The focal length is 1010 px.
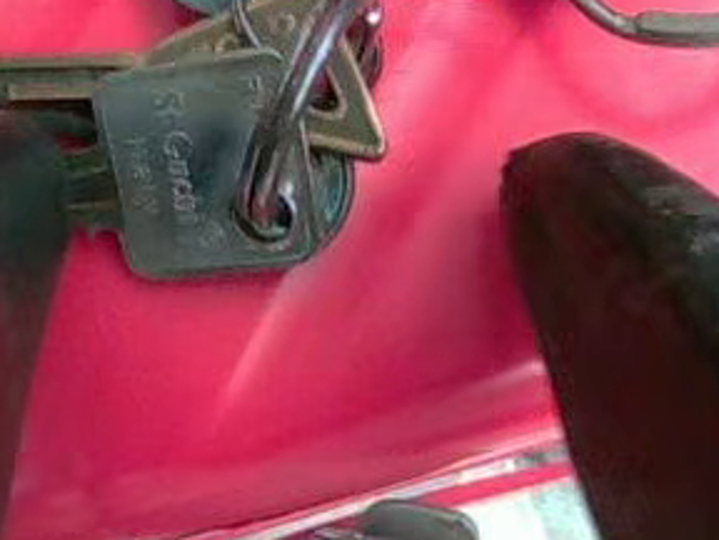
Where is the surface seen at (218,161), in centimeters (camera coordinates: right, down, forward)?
(-1.5, -1.1, 10.3)

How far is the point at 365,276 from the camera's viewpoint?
0.111 meters

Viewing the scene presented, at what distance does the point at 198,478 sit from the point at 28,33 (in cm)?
5.6

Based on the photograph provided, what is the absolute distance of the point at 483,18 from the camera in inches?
4.57

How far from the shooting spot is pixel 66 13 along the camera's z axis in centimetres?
11.7

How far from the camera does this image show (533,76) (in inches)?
4.53

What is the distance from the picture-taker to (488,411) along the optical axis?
10.9 cm

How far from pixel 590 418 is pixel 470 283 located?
0.080 ft

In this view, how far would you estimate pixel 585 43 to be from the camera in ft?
0.379

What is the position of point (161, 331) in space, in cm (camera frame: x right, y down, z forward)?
(-2.2, 0.7, 11.1)

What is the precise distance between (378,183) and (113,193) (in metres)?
0.029

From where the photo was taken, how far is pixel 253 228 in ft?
0.340

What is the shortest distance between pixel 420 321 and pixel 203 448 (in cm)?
2.7

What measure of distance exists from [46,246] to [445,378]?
0.044 meters

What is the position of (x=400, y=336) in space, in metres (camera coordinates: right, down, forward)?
(0.004, 0.007, 0.110)

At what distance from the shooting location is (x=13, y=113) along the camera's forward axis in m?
0.102

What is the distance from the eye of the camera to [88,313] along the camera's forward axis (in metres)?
0.111
